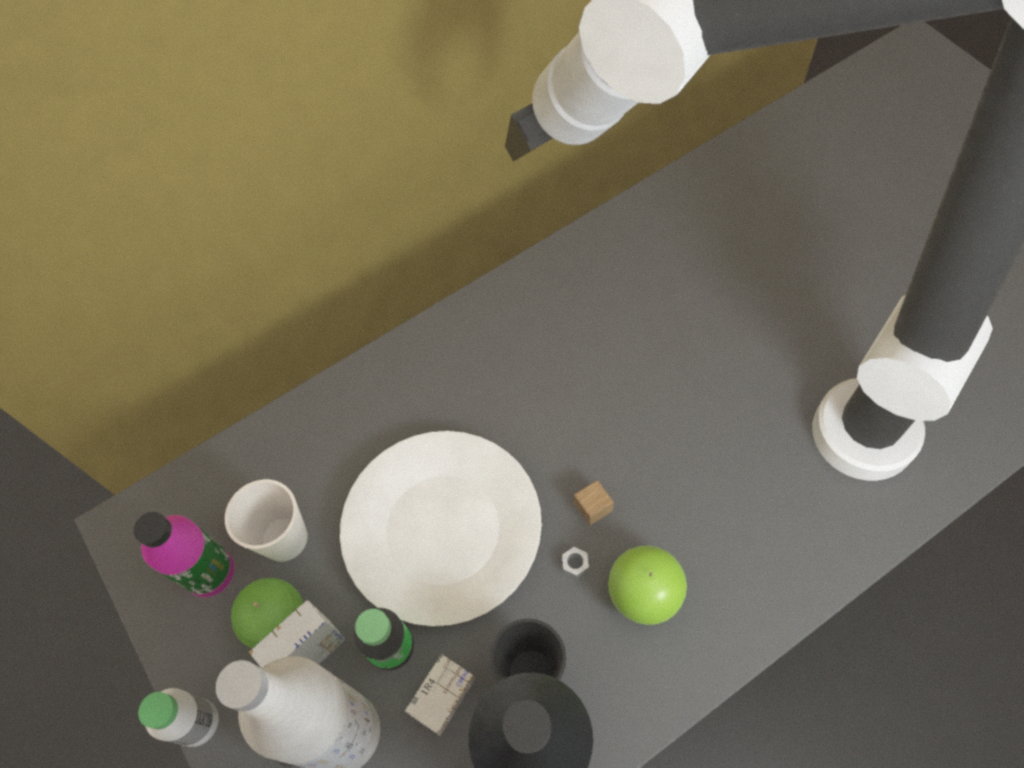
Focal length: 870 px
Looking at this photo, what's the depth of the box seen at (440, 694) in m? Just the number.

0.831

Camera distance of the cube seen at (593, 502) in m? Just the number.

0.903

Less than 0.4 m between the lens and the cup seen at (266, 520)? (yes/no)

No.

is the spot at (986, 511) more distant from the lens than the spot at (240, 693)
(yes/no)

Yes.

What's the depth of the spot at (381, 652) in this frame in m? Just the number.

0.801

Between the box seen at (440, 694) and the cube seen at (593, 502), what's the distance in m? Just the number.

0.242

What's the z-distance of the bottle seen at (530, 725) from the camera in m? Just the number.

0.544

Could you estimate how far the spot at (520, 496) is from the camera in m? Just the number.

0.925

